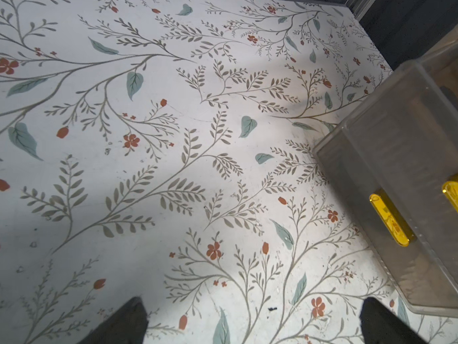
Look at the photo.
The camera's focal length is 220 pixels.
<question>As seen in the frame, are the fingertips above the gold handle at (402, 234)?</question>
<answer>No.</answer>
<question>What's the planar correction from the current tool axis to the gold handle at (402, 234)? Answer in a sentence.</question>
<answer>Move the gripper 12.9 cm to the right and 3.8 cm down.</answer>
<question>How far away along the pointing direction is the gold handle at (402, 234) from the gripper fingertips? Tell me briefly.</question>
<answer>Around 9.0 cm forward.</answer>
